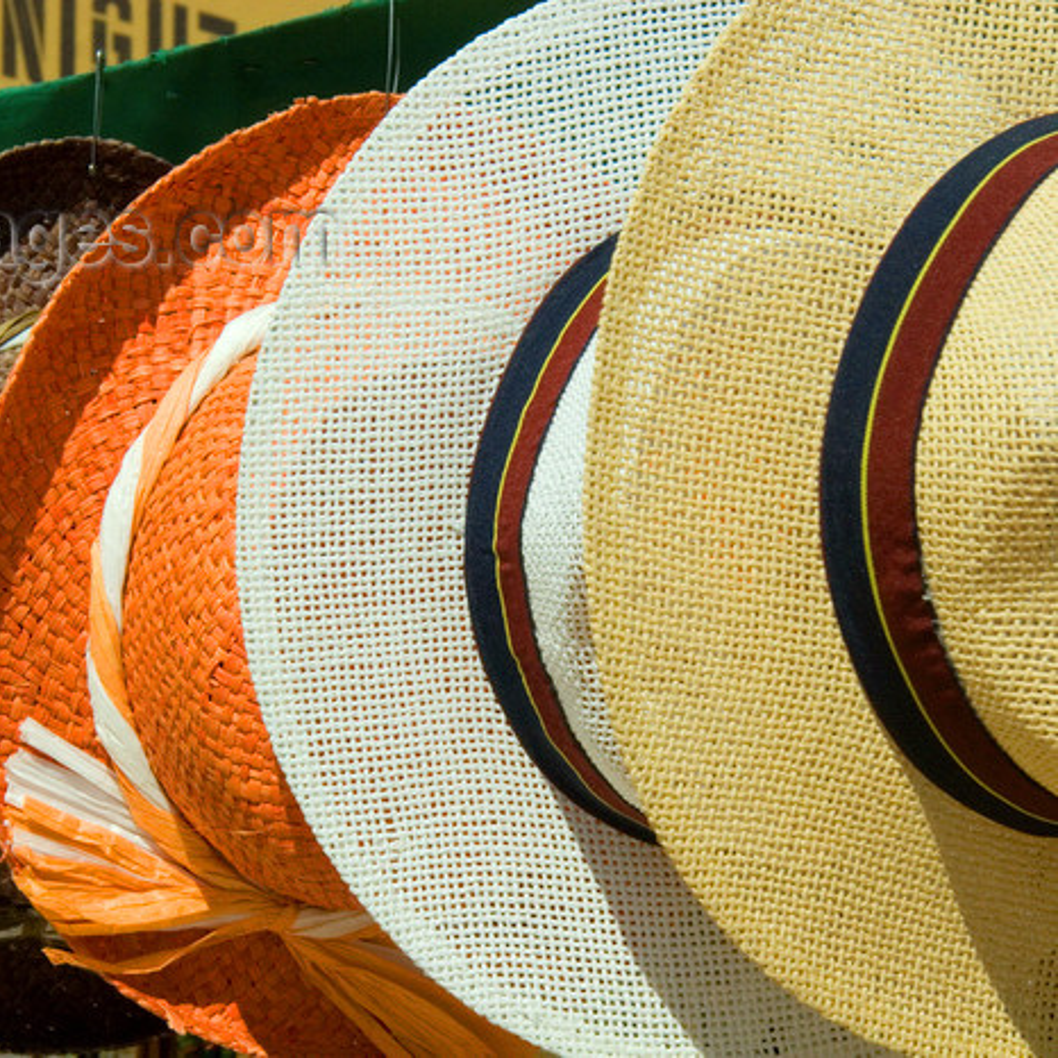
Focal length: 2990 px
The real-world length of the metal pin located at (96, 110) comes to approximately 49 mm.
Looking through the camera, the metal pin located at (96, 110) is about 1120 mm away.
